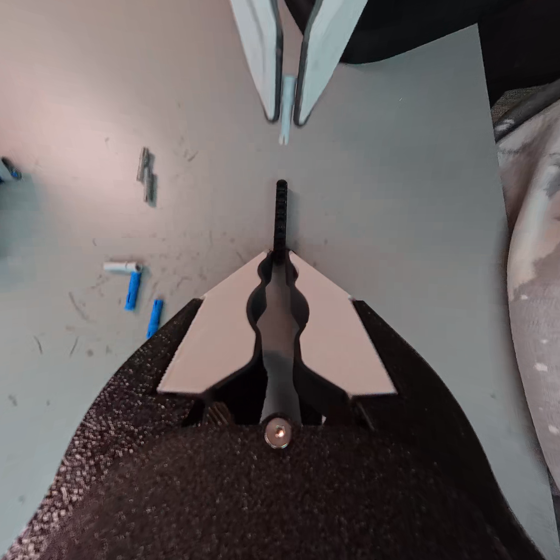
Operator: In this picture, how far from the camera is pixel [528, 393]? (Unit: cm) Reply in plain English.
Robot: Pixel [528, 393] is at a depth of 12.6 cm.
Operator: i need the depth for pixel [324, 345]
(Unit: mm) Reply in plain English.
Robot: In camera coordinates, pixel [324, 345] has a depth of 77 mm.
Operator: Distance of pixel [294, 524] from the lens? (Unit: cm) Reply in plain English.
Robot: In camera coordinates, pixel [294, 524] has a depth of 4.0 cm.
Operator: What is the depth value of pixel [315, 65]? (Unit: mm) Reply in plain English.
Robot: From where the picture was taken, pixel [315, 65] is about 88 mm away.
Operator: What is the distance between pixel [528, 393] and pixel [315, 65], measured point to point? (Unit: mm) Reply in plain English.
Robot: distance from pixel [528, 393] to pixel [315, 65] is roughly 186 mm
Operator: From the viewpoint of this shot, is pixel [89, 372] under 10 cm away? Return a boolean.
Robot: false
